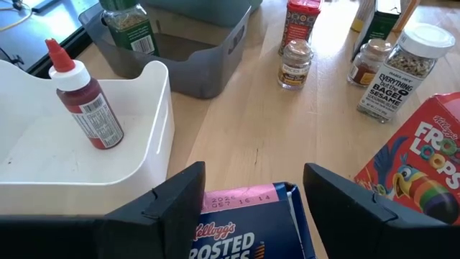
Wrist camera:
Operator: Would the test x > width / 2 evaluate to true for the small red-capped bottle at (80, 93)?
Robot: no
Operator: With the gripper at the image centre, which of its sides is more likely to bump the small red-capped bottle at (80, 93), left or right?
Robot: left
